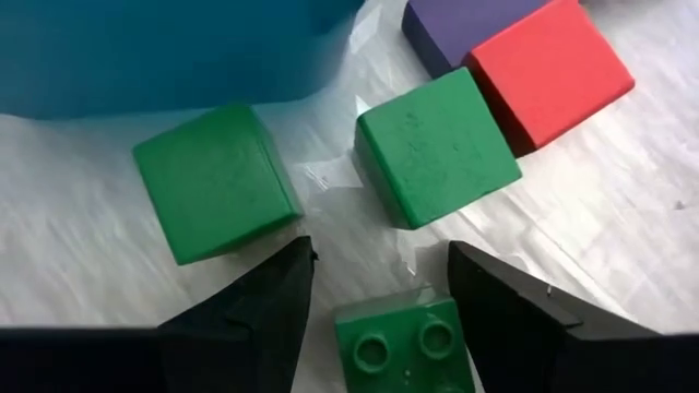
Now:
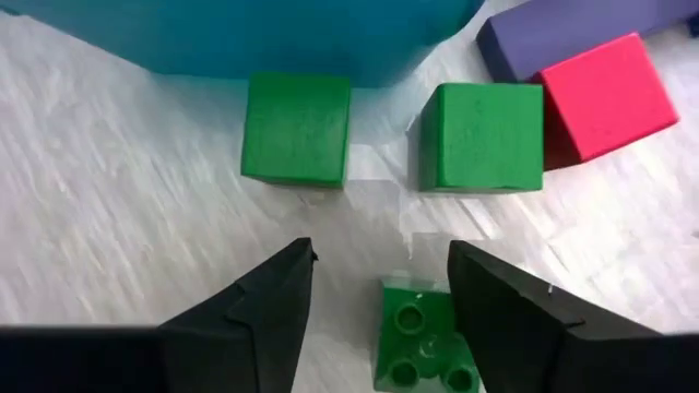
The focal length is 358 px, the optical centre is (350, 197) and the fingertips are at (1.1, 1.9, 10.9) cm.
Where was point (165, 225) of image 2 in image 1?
[73, 297]
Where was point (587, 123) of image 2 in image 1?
[536, 103]
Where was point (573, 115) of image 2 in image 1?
[518, 97]
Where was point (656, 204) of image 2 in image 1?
[629, 180]
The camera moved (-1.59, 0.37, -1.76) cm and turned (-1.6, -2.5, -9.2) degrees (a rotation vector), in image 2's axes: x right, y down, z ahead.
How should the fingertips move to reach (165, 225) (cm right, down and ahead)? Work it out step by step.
Same point in image 1: (73, 297)
Lens distortion: small
Without the rotation = (73, 297) rotated by (1.6, 2.5, 9.2) degrees = (88, 241)
Shift in x = 88 - 165 = -77 px
Pixels from centre = 88 - 350 = -262 px
Depth = (focal length * move right - pixels from centre * move ahead) / shift = (358 * (-1.59) - (-262) * (-1.76)) / (-77) = (-569.22 - 461.12) / (-77) = -1030.34 / (-77) = 13.4 cm
Right of the camera = (x - centre x) * depth / focal length = (165 - 350) * 13.4 / 358 = -6.9 cm
Down from the camera = (y - centre y) * depth / focal length = (225 - 197) * 13.4 / 358 = 1.0 cm
From the fingertips = (right, down, depth) - fingertips = (-6.9, 1.0, 13.4) - (1.1, 1.9, 10.9) = (-8.0, -0.9, 2.5) cm
If I closed now, would that point be between the fingertips? no
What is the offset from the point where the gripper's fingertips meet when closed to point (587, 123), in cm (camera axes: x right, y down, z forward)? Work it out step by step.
Same point in image 1: (536, 103)
Lens distortion: small, but the parallax is too slight for a reliable depth
Depth by eye ≈ 10.2 cm
Right of the camera = (x - centre x) * depth / focal length = (587 - 350) * 10.2 / 358 = 6.8 cm
Down from the camera = (y - centre y) * depth / focal length = (123 - 197) * 10.2 / 358 = -2.1 cm
From the fingertips = (right, down, depth) - fingertips = (6.8, -2.1, 10.2) - (1.1, 1.9, 10.9) = (5.7, -4.0, -0.7) cm
If I closed now, would that point be between the fingertips? no
